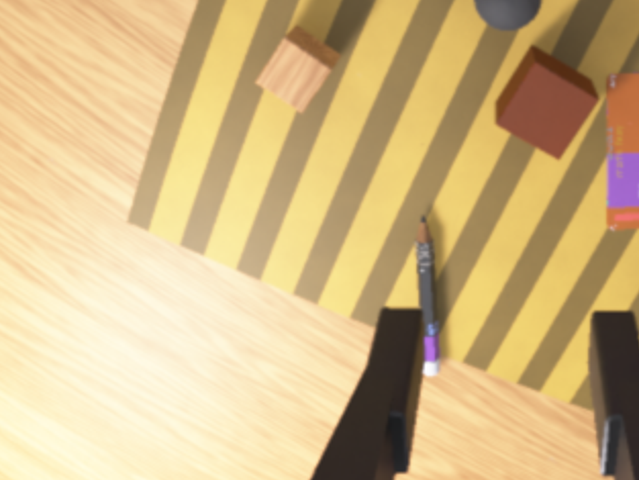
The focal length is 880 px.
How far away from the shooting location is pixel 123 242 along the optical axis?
0.505 metres

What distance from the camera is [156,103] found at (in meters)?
0.463

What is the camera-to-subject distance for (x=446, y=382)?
0.508 meters

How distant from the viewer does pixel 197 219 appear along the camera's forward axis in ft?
1.601

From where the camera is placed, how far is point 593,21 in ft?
1.314

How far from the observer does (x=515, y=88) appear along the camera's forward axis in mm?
392

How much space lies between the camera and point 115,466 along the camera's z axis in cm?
58.7

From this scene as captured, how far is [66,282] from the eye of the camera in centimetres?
52.5

